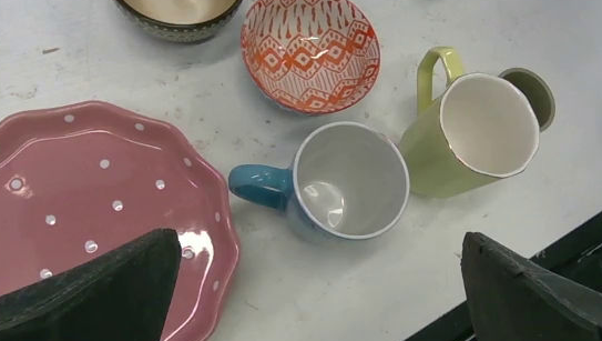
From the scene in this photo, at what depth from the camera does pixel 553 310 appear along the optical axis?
0.269ft

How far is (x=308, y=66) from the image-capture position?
0.445m

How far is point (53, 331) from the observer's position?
0.284ft

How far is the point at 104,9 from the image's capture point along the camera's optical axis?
0.427 m

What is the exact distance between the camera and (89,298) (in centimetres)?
9.8

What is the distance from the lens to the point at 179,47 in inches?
17.01

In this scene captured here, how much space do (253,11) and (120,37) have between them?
4.74 inches

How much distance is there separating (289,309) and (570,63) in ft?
1.373

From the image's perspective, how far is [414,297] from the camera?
41.4 centimetres

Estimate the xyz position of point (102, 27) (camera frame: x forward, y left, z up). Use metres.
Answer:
(0.423, 0.168, 0.121)

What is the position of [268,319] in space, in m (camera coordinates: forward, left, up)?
(0.383, 0.025, -0.119)

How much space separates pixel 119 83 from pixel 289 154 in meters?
0.154

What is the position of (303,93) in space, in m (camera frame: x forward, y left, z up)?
(0.434, -0.003, 0.068)

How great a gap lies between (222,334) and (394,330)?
14.4 cm

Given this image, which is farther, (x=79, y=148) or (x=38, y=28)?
(x=38, y=28)

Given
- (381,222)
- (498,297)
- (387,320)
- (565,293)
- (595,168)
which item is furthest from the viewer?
(595,168)

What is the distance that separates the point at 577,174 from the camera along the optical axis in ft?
1.601

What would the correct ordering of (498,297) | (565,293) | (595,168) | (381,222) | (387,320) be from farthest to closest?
(595,168) → (387,320) → (381,222) → (498,297) → (565,293)

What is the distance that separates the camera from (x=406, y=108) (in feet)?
1.525

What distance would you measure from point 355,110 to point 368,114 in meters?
0.014

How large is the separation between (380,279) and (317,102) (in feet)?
0.540

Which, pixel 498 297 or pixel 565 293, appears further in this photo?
pixel 498 297

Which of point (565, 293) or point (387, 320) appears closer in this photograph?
point (565, 293)
